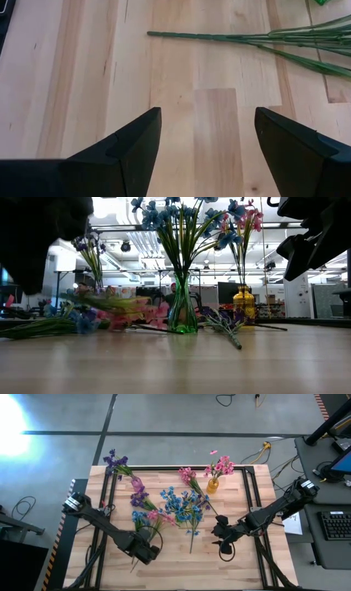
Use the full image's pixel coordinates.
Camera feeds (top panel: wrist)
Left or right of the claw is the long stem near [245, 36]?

right

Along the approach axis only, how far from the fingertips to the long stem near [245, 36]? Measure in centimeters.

12.7 cm

